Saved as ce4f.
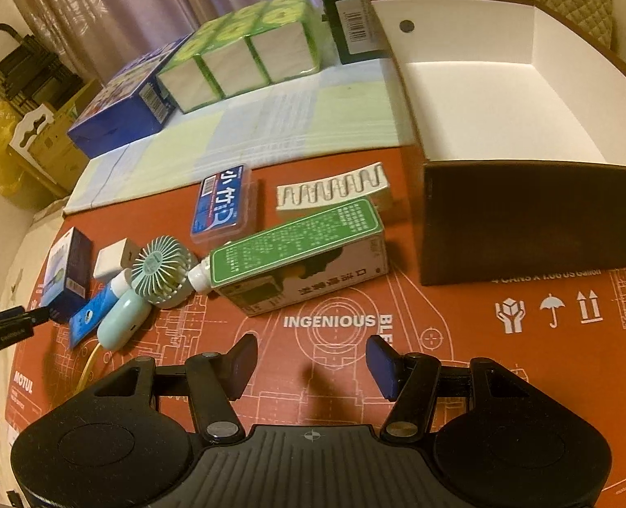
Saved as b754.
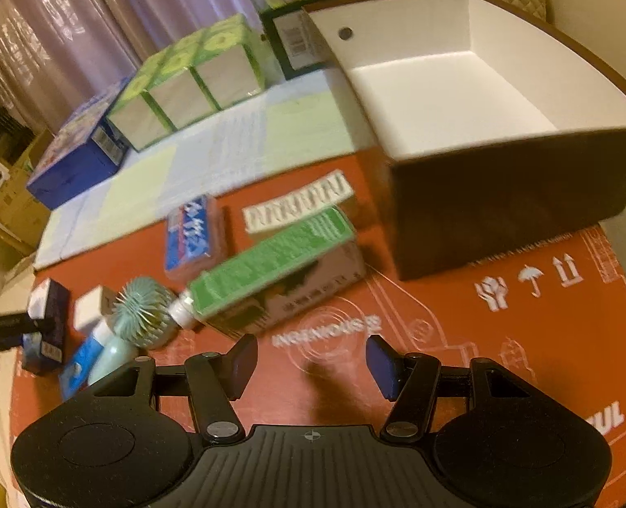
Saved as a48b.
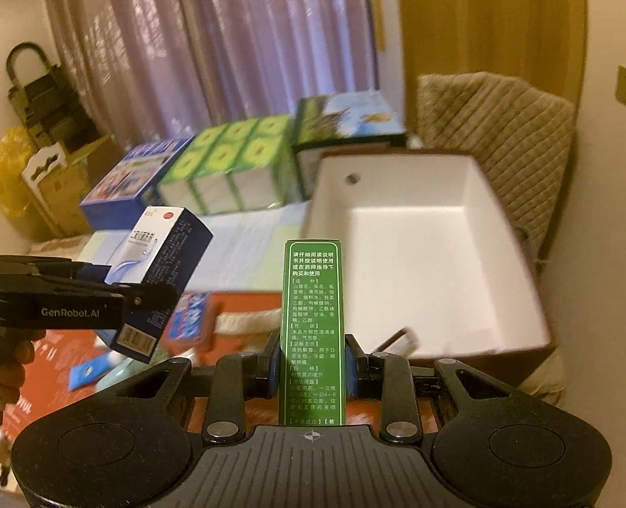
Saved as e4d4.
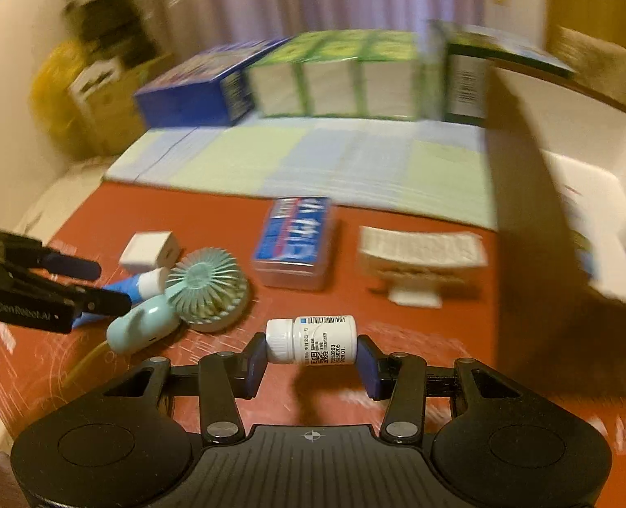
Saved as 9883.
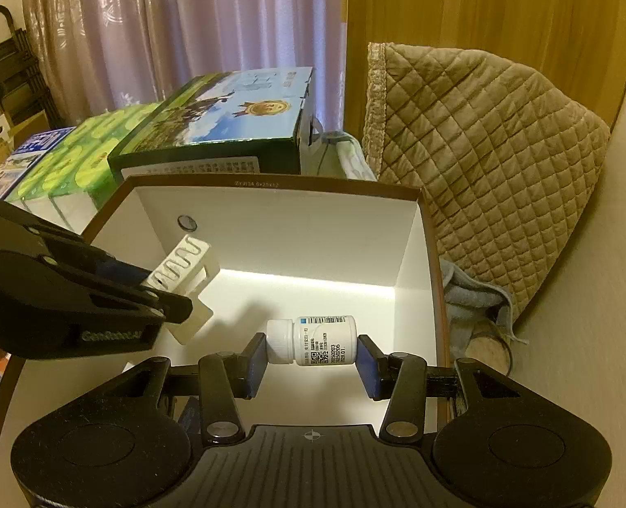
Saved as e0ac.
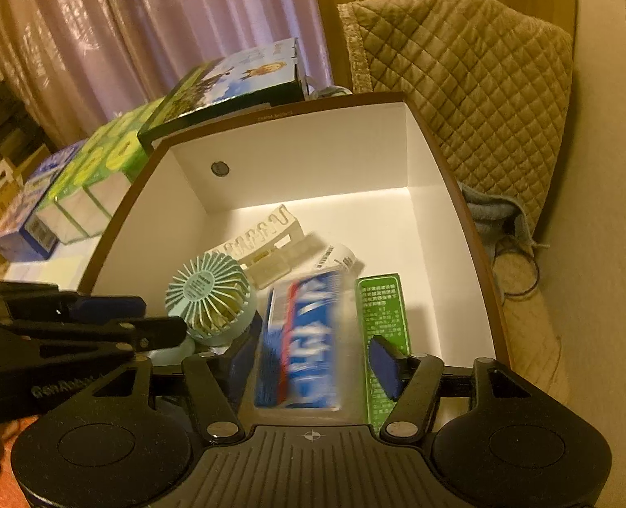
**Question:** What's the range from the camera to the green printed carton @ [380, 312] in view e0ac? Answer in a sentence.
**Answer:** The distance between the lens and the green printed carton @ [380, 312] in view e0ac is 18.1 centimeters.

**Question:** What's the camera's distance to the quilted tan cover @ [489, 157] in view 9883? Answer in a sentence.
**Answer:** The range from the camera to the quilted tan cover @ [489, 157] in view 9883 is 37.7 centimeters.

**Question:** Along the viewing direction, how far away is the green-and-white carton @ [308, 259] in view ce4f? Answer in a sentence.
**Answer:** The green-and-white carton @ [308, 259] in view ce4f lies at roughly 18.6 centimeters from the camera.

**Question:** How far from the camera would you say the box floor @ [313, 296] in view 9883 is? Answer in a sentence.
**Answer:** In camera coordinates, the box floor @ [313, 296] in view 9883 has a depth of 28.3 centimeters.

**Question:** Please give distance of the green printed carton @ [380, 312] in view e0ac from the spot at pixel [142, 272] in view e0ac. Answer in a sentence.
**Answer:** Going straight from the green printed carton @ [380, 312] in view e0ac to the spot at pixel [142, 272] in view e0ac covers 19.7 centimeters.

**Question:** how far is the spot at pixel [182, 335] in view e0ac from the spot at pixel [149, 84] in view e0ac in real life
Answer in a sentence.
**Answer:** Measured in 3D, the distance from the spot at pixel [149, 84] in view e0ac to the spot at pixel [182, 335] in view e0ac is 143.9 centimeters.

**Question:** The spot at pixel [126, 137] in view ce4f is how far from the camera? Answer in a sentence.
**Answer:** The spot at pixel [126, 137] in view ce4f lies at roughly 46.3 centimeters from the camera.

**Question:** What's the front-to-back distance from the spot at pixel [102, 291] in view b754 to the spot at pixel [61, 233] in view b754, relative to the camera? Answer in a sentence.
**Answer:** The spot at pixel [61, 233] in view b754 is more remote from the camera than the spot at pixel [102, 291] in view b754 by 13.7 centimeters.

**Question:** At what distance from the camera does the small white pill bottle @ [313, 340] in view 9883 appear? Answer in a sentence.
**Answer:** The camera sees the small white pill bottle @ [313, 340] in view 9883 at a depth of 12.7 centimeters.

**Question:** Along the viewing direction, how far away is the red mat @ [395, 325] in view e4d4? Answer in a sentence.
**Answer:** The estimated depth of the red mat @ [395, 325] in view e4d4 from the camera is 20.9 centimeters.

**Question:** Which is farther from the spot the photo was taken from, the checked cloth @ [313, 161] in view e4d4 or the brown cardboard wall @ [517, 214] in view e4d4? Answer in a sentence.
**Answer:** When the checked cloth @ [313, 161] in view e4d4 and the brown cardboard wall @ [517, 214] in view e4d4 are compared by camera distance, the farther is the checked cloth.

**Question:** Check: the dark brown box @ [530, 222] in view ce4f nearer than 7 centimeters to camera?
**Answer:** no

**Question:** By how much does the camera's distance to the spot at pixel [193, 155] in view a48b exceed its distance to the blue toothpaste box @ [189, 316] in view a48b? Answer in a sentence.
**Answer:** The spot at pixel [193, 155] in view a48b is farther from the camera than the blue toothpaste box @ [189, 316] in view a48b by 22.3 centimeters.

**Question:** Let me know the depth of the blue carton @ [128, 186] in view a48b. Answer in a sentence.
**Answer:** The distance between the camera and the blue carton @ [128, 186] in view a48b comes out to 58.3 centimeters.

